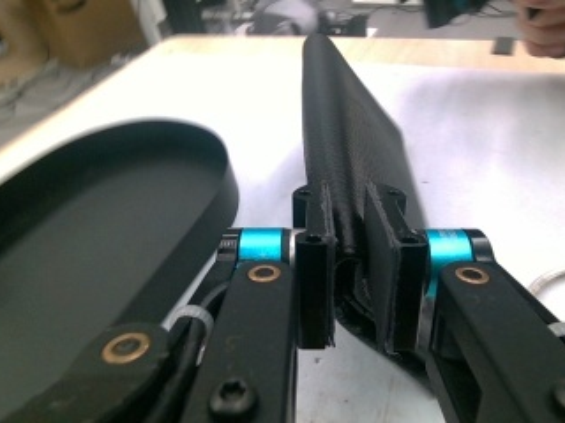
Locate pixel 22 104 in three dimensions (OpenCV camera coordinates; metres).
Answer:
(-1.246, -0.514, 1.919)

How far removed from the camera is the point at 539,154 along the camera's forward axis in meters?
0.244

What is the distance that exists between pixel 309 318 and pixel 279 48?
426mm

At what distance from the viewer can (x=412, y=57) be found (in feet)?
1.298

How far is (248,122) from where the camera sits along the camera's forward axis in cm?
33.1

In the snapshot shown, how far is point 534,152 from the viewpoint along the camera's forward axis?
246 mm

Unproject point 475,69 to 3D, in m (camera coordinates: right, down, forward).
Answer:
(0.180, -0.132, 0.341)

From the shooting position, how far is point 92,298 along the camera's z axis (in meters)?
0.218

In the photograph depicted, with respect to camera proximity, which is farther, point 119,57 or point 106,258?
point 119,57

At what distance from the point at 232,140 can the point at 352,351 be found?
0.202 metres

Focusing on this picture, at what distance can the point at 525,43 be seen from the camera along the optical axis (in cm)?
28.2

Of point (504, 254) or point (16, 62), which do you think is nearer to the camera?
point (504, 254)

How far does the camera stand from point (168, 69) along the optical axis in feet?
1.469

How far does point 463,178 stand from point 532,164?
0.156ft

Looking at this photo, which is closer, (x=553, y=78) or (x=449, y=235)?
(x=449, y=235)

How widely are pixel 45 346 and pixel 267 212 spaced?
0.449 ft

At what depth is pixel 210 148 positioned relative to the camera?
271mm

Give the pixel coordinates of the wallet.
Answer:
[348, 159]
